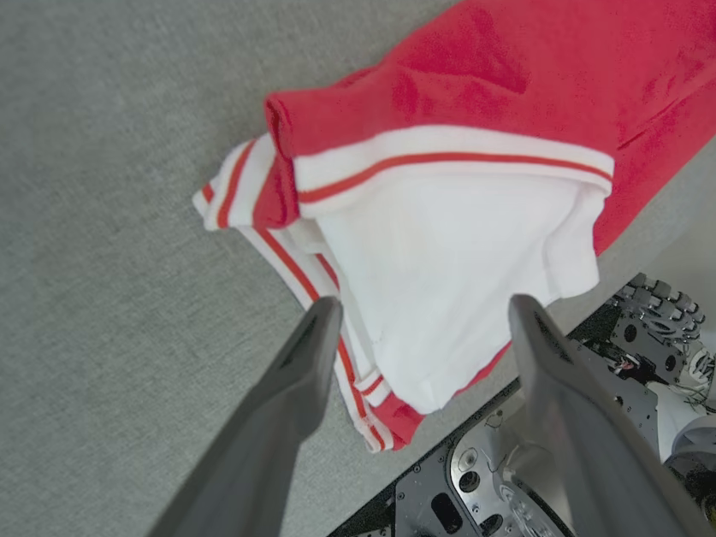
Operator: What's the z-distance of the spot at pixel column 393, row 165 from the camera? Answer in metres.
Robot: 0.146 metres
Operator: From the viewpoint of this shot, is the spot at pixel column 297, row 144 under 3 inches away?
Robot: no
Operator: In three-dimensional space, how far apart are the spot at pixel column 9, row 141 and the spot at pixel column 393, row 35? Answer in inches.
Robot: 5.3 inches
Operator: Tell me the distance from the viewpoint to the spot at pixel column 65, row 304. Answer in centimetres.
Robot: 14.6 centimetres
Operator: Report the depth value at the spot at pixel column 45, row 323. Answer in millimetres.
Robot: 145 millimetres
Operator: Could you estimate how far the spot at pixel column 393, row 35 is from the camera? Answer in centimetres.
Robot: 16.8 centimetres
